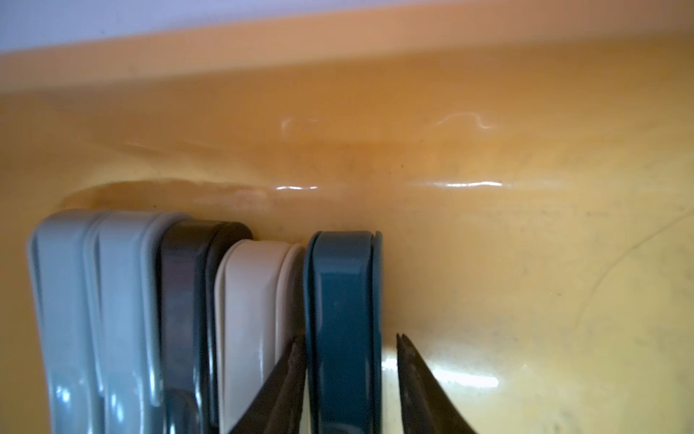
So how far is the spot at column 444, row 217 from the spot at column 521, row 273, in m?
0.039 meters
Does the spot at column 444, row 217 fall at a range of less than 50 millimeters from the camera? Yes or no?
no
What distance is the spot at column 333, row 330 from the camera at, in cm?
8.0 centimeters
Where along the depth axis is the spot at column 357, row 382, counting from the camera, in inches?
3.1 inches
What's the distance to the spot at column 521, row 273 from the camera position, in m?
0.106 meters
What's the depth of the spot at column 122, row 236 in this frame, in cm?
9.1 centimeters
